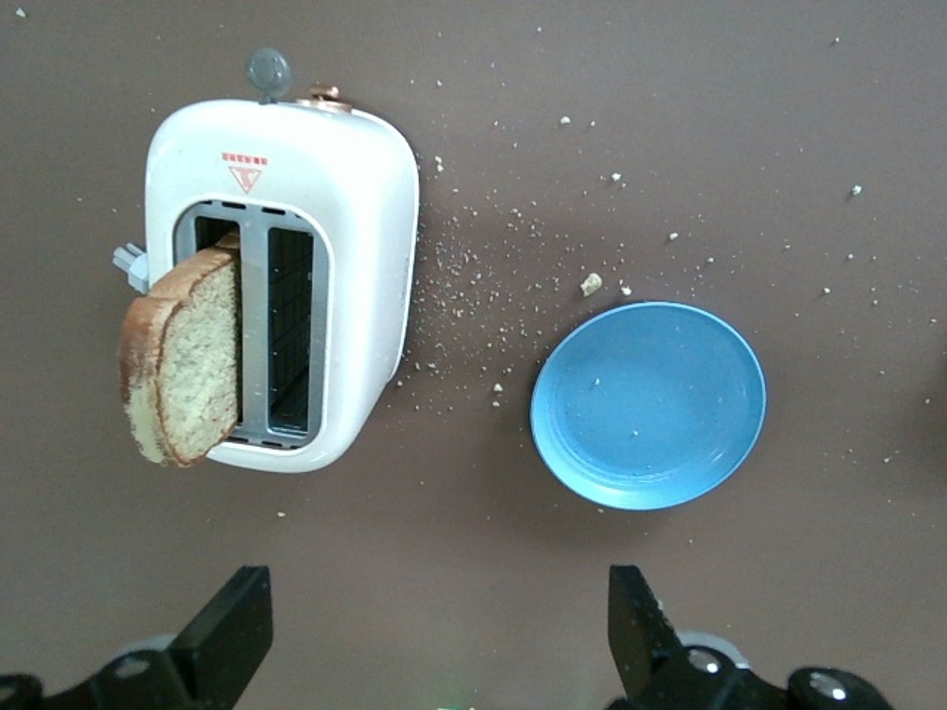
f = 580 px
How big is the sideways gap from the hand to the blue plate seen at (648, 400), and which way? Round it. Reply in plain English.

The left-right offset of the blue plate with respect to the end effector is 6 inches to the right.

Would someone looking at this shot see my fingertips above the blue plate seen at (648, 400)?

No.

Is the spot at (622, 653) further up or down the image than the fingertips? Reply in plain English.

The spot at (622, 653) is further down in the image.

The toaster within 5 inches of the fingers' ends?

no

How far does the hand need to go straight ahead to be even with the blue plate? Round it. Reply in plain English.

Along the gripper's pointing direction, the blue plate lies ahead of the fingertips by 13 inches.

